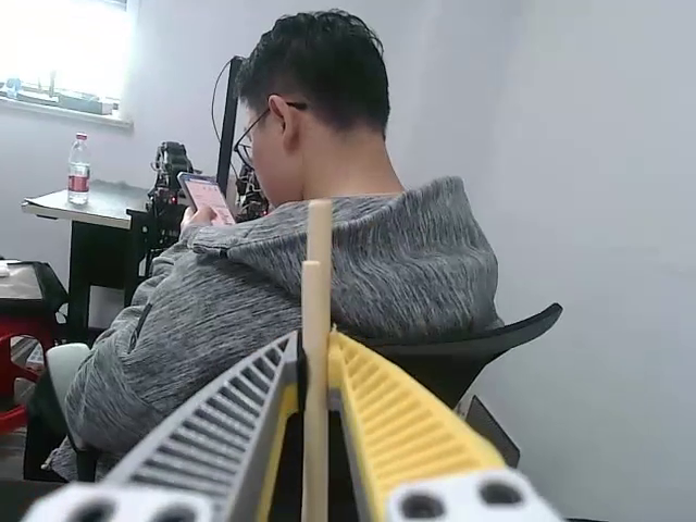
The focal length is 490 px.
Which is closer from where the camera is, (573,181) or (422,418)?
(422,418)

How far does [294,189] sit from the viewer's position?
0.564m

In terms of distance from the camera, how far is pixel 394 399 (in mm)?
102

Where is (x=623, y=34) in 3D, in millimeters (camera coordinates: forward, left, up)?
(1153, -671, 515)

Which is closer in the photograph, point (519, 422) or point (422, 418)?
point (422, 418)

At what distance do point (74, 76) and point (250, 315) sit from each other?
5.642 feet

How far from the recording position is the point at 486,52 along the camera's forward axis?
5.271 feet

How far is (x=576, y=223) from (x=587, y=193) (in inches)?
3.02

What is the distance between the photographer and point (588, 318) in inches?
45.21

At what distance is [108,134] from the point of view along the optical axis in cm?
181.9

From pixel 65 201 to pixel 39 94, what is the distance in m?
0.545

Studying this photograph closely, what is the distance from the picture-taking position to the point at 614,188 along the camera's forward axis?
113.2 cm

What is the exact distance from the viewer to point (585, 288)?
1167 mm

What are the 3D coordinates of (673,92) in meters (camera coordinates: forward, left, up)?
(1.015, -0.695, 0.333)

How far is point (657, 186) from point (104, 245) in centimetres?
153.0

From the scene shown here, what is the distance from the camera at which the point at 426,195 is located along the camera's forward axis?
454 mm

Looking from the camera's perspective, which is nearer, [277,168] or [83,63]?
[277,168]
